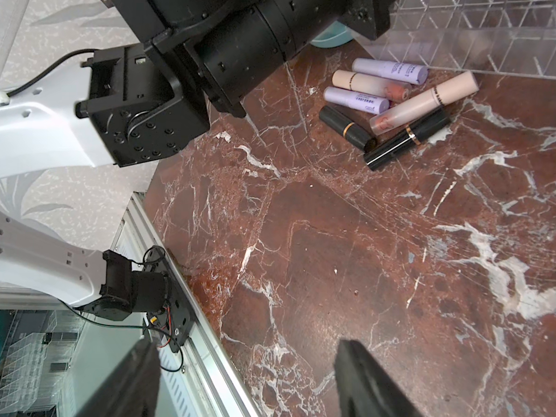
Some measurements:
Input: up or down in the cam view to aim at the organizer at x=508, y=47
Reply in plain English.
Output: That's a move up.
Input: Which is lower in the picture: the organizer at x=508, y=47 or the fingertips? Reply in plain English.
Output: In the picture, the fingertips appear lower than the organizer at x=508, y=47.
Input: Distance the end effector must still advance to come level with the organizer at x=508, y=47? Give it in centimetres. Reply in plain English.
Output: Around 21.8 centimeters to go.
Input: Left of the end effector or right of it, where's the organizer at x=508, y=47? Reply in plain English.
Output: Confirmed: right.
